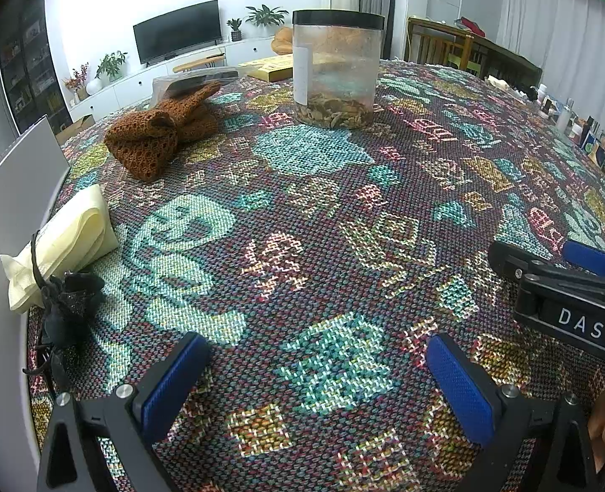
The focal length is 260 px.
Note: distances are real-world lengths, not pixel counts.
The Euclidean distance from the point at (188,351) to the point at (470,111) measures 440 mm.
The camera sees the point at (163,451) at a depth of 74 mm.
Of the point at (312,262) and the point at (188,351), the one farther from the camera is the point at (312,262).
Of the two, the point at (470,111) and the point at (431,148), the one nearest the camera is the point at (431,148).
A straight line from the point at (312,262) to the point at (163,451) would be 121 mm long.
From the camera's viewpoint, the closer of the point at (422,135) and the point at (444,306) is the point at (444,306).
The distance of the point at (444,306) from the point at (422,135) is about 188 mm.
